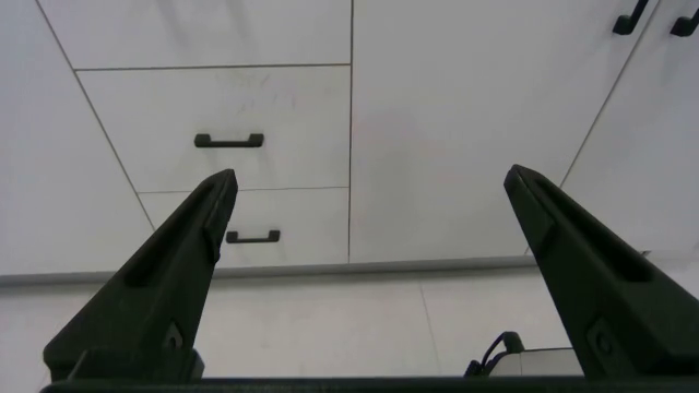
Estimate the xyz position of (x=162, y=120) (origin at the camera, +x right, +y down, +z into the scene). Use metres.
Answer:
(-0.272, -0.118, 0.524)

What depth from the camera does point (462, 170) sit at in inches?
24.16

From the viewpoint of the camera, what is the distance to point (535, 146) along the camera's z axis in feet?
1.940

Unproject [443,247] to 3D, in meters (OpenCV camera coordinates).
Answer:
(0.201, 0.097, 0.742)

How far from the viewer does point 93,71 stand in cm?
47.4

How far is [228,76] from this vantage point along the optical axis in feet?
1.594

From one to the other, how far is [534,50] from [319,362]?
65.2 centimetres

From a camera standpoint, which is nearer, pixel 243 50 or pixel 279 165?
pixel 243 50

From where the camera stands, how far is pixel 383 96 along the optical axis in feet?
1.691

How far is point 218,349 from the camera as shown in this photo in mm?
718

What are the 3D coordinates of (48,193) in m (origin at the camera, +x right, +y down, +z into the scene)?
(-0.507, -0.012, 0.603)

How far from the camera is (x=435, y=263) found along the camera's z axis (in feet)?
2.744

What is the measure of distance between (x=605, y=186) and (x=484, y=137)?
0.940 ft

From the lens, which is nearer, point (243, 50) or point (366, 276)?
point (243, 50)

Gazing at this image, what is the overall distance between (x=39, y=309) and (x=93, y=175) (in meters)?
0.416

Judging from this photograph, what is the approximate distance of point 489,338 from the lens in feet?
2.468

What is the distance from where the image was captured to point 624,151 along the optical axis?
60.8cm

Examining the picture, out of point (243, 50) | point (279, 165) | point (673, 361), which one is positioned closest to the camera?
point (673, 361)

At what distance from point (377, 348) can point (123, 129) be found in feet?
1.981

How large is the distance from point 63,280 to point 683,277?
56.52 inches

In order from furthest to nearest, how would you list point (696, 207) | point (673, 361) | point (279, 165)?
point (696, 207), point (279, 165), point (673, 361)

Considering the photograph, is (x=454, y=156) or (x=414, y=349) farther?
(x=414, y=349)

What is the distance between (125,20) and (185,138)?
0.169 m
